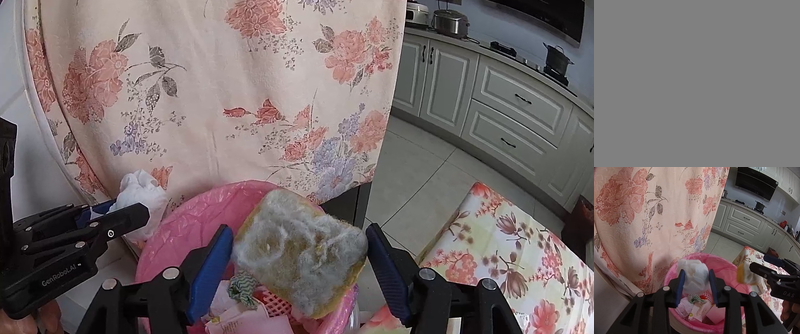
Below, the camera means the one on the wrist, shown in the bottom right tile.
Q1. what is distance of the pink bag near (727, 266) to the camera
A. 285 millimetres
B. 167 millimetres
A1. A

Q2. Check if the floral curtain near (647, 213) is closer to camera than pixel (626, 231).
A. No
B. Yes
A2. A

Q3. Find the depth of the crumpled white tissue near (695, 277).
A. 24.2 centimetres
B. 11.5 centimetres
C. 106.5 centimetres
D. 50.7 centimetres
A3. B

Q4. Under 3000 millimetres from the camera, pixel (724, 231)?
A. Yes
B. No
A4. A

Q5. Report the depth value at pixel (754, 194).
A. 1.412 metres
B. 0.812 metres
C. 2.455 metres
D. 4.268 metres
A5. A

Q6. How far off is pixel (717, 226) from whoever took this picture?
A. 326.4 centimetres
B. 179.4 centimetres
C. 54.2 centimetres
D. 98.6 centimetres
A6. B

